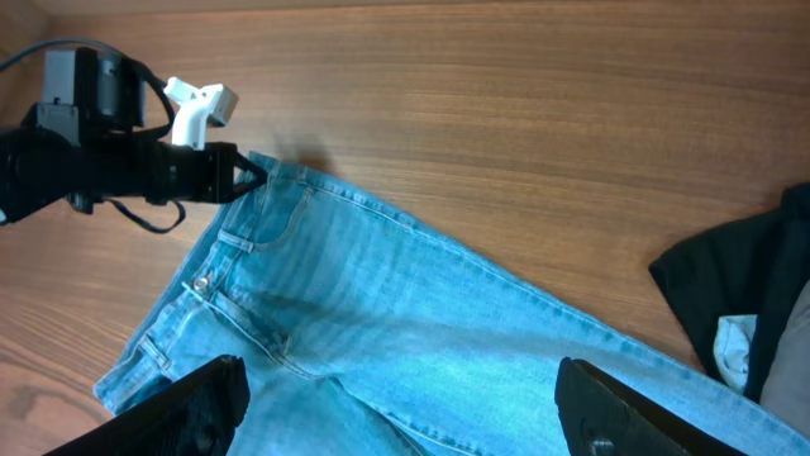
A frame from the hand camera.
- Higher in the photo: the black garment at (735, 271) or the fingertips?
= the black garment at (735, 271)
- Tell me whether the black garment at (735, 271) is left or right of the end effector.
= right
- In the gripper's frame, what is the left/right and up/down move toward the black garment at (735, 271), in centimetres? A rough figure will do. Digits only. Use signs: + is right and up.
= (30, -12)
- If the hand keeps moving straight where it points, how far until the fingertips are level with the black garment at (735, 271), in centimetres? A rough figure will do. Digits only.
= 25
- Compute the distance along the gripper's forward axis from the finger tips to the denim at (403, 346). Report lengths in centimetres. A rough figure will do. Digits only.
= 27
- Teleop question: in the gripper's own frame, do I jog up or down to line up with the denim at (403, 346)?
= down
